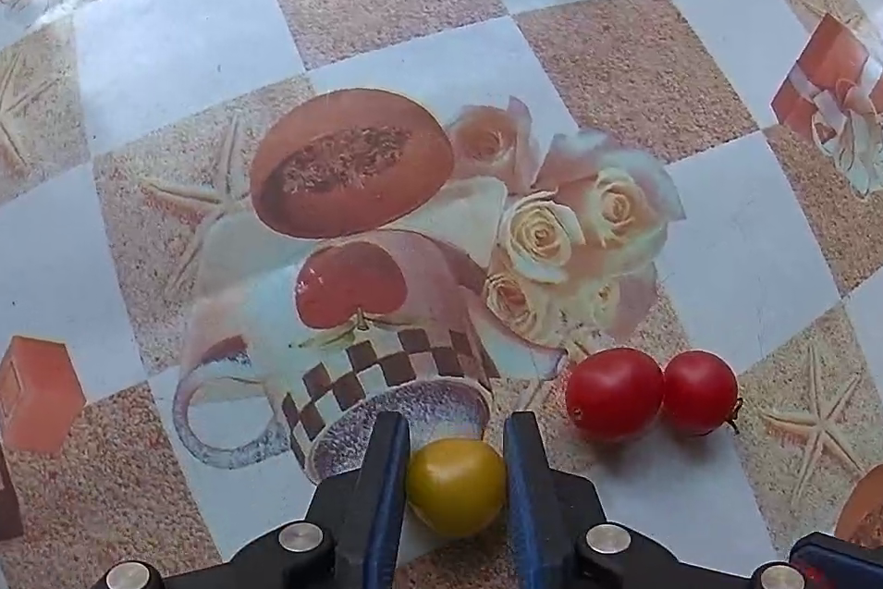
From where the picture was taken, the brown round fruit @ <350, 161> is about 14.3 cm away.
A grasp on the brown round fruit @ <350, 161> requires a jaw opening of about 5.3 cm.
